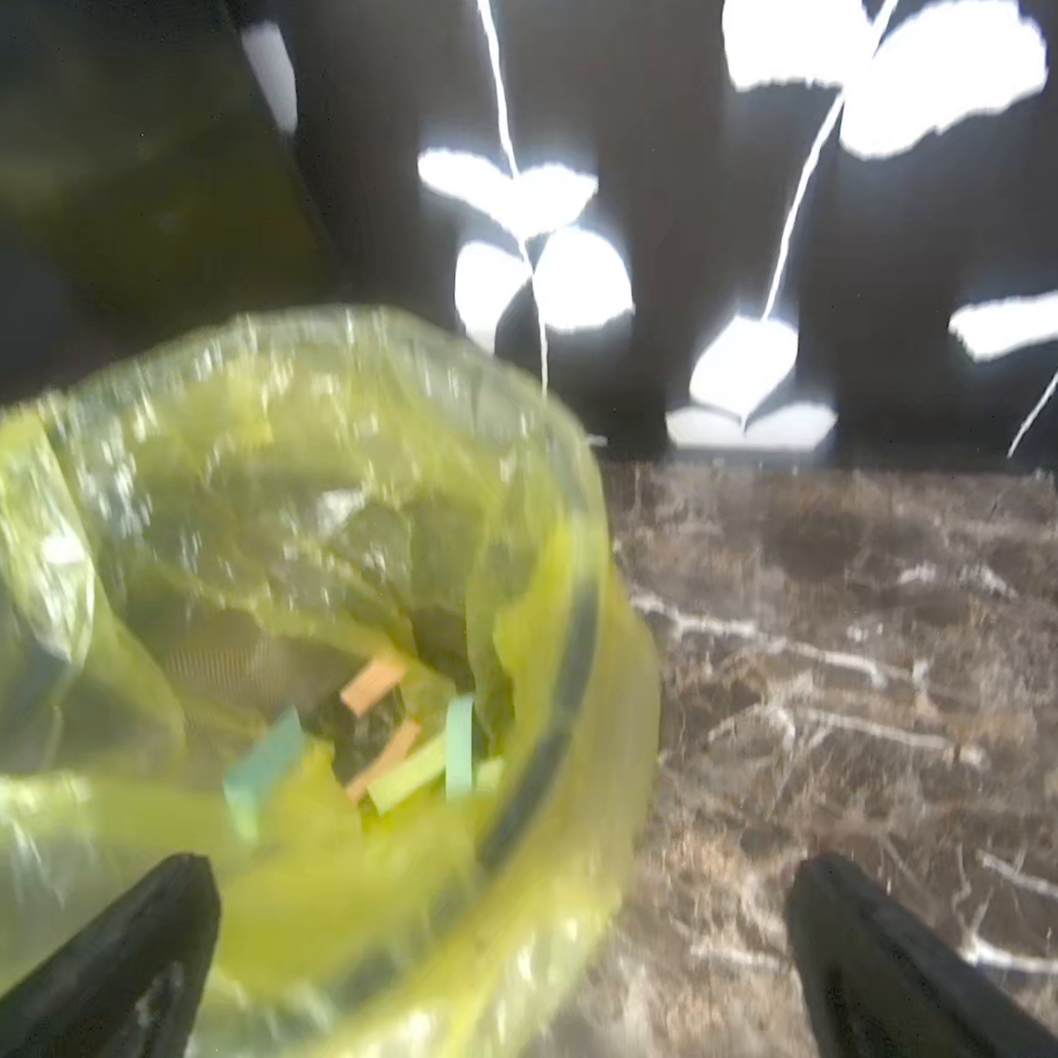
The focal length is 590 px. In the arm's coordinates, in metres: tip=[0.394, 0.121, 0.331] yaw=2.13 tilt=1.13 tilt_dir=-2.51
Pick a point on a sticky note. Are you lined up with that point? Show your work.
Sticky note: at (459, 718)
Spot straight below the gripper: (531, 927)
Gap right in the picture ~ -0.063 m
Gap up in the picture ~ 0.129 m
Picture right, in the arm's axes = (cos(yaw), sin(yaw)) = (cos(2.13), sin(2.13)) = (-0.531, 0.848)
Picture up, in the arm's axes = (-sin(yaw), cos(yaw)) = (-0.848, -0.531)
Move = gap right * picture right + gap up * picture up = -0.063 * (-0.531, 0.848) + 0.129 * (-0.848, -0.531) = (-0.076, -0.122) m
New position = tip + move = (0.394, 0.121) + (-0.076, -0.122) = (0.318, -0.001) m
Length of the move = sqrt((-0.076)**2 + (-0.122)**2) = 0.144 m
Lined up (within 0.02 m)? 0.144 >= 0.02, so no
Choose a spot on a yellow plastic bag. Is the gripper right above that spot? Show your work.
Yellow plastic bag: at (306, 494)
Spot straight below the gripper: (531, 927)
Gap right in the picture ~ -0.116 m
Gap up in the picture ~ 0.186 m
Picture right, in the arm's axes = (cos(yaw), sin(yaw)) = (cos(2.13), sin(2.13)) = (-0.531, 0.848)
Picture up, in the arm's axes = (-sin(yaw), cos(yaw)) = (-0.848, -0.531)
Move = gap right * picture right + gap up * picture up = -0.116 * (-0.531, 0.848) + 0.186 * (-0.848, -0.531) = (-0.096, -0.197) m
New position = tip + move = (0.394, 0.121) + (-0.096, -0.197) = (0.298, -0.076) m
Length of the move = sqrt((-0.096)**2 + (-0.197)**2) = 0.219 m
Lined up (within 0.02 m)? 0.219 >= 0.02, so no
